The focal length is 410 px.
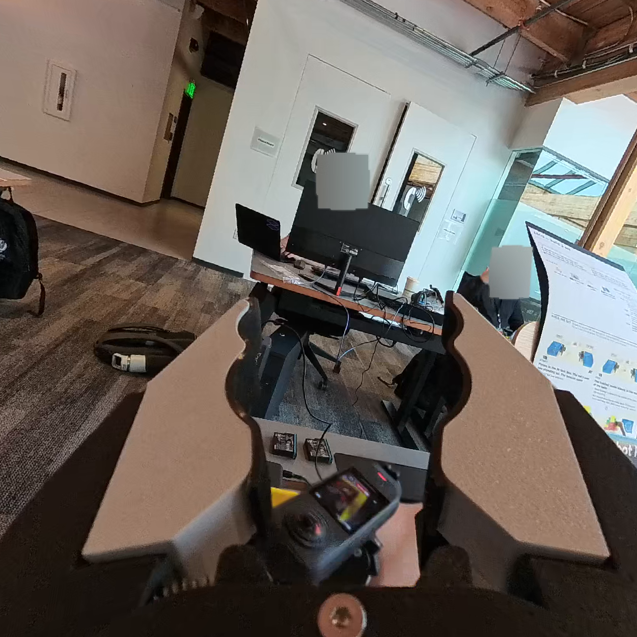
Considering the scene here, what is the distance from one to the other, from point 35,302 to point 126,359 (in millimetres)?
892

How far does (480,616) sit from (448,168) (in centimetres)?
516.4

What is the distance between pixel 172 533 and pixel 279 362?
1.745 m

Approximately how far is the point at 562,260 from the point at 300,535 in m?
0.737

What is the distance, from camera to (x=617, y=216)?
303.4cm

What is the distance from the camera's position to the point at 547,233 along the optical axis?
0.775 metres

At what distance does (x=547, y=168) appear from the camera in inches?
168.46

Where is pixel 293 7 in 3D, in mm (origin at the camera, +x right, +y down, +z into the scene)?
(-194, -2907, 4010)

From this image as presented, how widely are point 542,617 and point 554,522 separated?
0.68 inches

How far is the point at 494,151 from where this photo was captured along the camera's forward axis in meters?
4.690

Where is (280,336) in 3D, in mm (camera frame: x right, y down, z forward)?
(-161, 93, 1962)

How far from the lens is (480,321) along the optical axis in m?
0.112

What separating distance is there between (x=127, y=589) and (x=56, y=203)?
19.769 ft

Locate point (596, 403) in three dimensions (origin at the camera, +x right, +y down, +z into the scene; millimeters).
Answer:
(504, 154, 685)

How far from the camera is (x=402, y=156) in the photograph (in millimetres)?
4512

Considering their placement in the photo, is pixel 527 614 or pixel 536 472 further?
pixel 536 472

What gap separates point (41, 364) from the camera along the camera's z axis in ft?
6.512

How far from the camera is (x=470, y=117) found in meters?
4.520

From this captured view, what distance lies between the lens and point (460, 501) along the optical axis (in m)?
0.065
